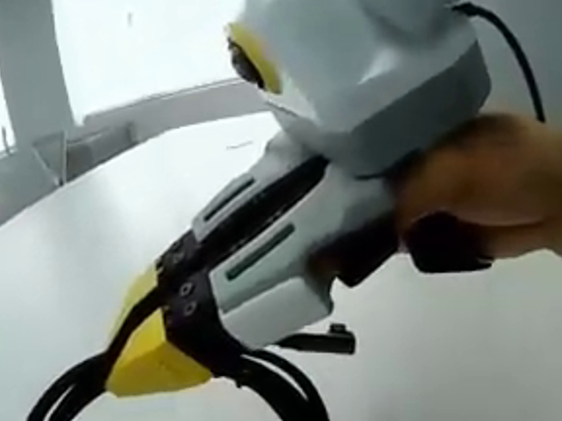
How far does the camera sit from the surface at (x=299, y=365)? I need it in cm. about 25.0 cm
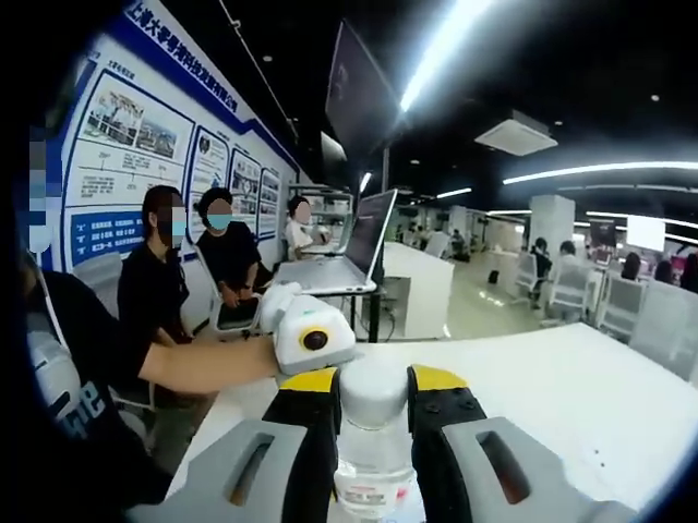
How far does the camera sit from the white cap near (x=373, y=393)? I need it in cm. about 9.5 cm
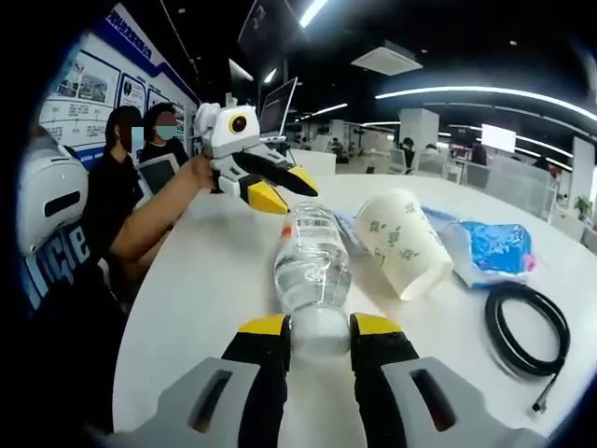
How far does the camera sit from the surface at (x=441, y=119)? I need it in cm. about 420.3 cm
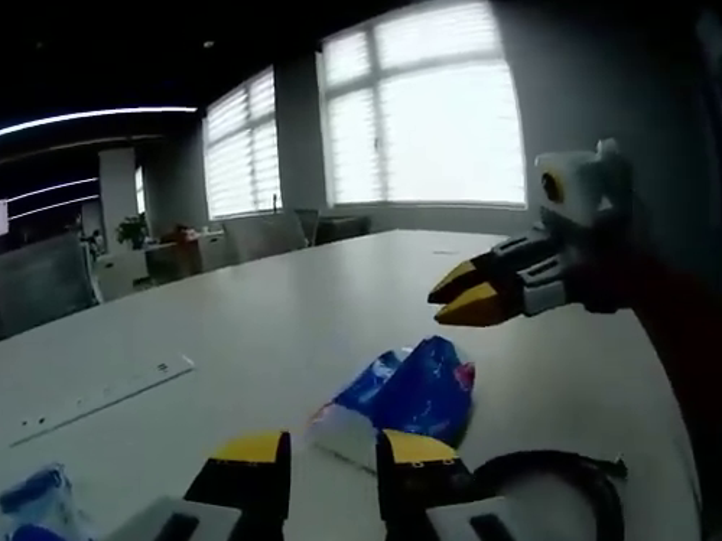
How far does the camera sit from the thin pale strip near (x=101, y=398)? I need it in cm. about 25.1 cm
